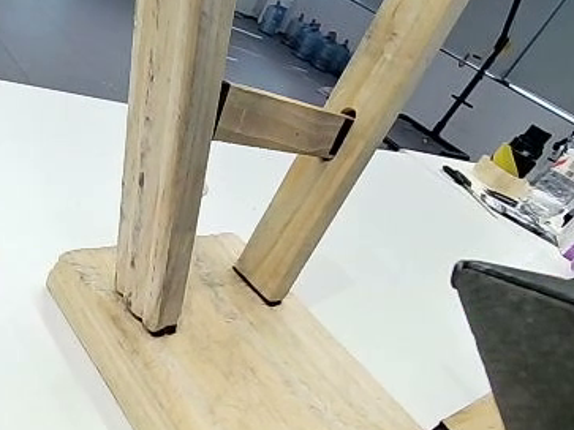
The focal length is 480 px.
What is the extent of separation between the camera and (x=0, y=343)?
20.9 cm

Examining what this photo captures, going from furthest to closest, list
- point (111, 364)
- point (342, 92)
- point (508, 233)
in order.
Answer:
point (508, 233) → point (342, 92) → point (111, 364)

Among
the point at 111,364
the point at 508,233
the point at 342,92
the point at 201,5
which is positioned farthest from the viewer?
the point at 508,233

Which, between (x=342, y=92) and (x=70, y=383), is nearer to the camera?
(x=70, y=383)

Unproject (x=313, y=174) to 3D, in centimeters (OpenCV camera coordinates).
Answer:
(1.5, -2.3, 28.0)

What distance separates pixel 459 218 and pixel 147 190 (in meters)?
0.698

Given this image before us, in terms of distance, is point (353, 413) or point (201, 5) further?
point (353, 413)

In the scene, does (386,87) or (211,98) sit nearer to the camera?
(211,98)

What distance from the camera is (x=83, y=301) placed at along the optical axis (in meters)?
0.229

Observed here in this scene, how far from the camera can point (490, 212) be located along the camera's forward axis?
0.960 metres

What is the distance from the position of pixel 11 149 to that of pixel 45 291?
14.7 centimetres

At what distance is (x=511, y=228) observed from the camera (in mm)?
934

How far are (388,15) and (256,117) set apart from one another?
0.311 ft

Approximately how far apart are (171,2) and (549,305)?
150 millimetres

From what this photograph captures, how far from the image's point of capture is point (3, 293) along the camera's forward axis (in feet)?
0.765

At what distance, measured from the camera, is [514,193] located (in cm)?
112.1

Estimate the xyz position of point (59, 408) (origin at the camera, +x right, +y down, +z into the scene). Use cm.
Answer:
(-10.1, 8.6, 19.9)

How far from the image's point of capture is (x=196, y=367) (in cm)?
22.4

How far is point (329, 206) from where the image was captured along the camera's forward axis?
282 mm

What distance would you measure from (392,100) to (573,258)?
771 millimetres

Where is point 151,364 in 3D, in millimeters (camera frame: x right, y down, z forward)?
(-63, 69, 212)

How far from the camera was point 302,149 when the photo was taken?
9.93 inches

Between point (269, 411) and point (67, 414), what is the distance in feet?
0.306
